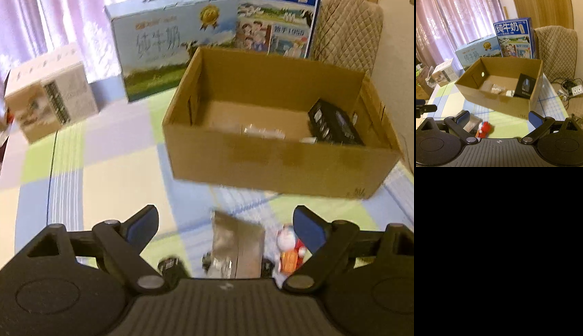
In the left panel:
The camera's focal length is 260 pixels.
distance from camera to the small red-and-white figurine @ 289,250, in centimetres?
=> 31 centimetres
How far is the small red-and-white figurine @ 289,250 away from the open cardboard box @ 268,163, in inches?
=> 5 inches
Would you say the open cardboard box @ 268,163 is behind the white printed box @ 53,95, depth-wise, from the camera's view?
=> No
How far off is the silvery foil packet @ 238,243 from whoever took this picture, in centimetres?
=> 29 centimetres
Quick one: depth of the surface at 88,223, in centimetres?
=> 38 centimetres
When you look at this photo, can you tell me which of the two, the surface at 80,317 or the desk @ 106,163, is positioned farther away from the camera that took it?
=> The desk @ 106,163
